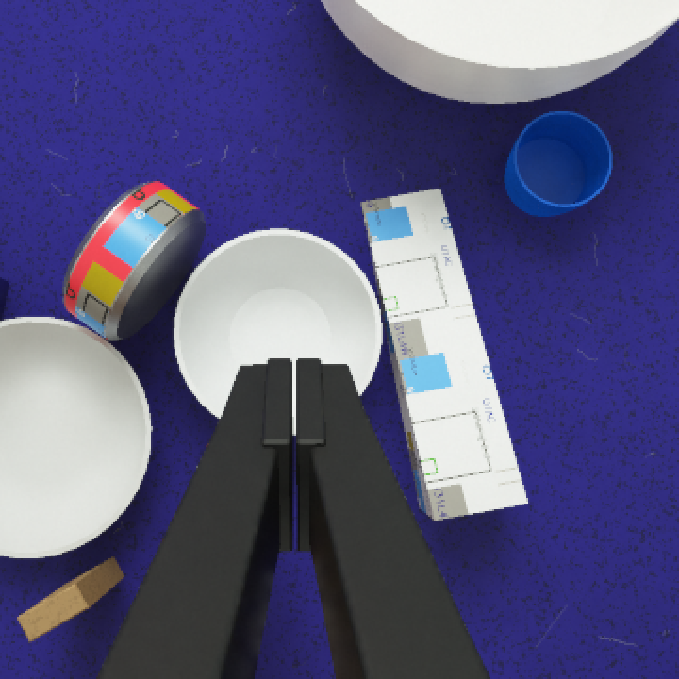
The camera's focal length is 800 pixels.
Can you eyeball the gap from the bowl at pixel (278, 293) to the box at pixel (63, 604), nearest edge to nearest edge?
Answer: Approximately 4.0 inches.
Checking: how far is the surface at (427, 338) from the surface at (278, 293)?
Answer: Approximately 3.6 inches.
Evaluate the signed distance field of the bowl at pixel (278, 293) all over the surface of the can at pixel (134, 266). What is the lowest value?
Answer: Approximately 0.4 inches.
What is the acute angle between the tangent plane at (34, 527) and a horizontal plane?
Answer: Approximately 43°.
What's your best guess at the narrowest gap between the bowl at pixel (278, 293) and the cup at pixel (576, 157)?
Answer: Approximately 4.0 inches.
